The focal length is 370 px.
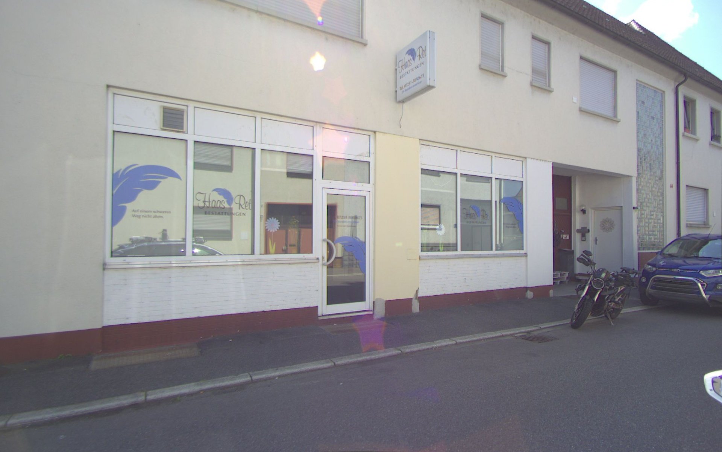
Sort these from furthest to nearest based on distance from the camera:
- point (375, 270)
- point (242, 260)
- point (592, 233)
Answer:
1. point (592, 233)
2. point (375, 270)
3. point (242, 260)

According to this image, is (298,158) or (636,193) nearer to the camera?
(298,158)

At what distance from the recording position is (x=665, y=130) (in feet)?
42.0

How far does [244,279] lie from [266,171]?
1.68 m

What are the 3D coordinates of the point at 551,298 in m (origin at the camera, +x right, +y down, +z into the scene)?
(4.53, 1.60, 8.93)

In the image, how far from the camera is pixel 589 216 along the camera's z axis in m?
12.6

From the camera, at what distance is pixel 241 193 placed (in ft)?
18.8

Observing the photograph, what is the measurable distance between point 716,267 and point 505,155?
4630 millimetres

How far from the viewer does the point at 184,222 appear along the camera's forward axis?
17.4 ft

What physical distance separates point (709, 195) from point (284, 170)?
17.2 metres

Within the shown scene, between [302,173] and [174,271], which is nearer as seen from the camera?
[174,271]

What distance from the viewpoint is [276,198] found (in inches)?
494

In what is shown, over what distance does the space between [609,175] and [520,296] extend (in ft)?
20.0

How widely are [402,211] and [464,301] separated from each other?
247 cm

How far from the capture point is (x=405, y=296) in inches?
279

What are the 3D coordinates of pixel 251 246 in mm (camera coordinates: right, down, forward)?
(-1734, 256, 5712)

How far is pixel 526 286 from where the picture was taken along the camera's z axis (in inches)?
352

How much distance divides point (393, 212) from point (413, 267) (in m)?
1.13

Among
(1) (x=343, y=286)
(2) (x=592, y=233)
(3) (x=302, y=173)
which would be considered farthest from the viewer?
(2) (x=592, y=233)

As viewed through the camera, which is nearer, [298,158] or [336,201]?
[298,158]

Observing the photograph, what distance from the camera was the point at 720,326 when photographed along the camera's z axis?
254 inches

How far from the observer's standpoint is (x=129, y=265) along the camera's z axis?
4.96m

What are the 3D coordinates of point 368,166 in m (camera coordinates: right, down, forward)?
(0.08, -1.10, 6.83)
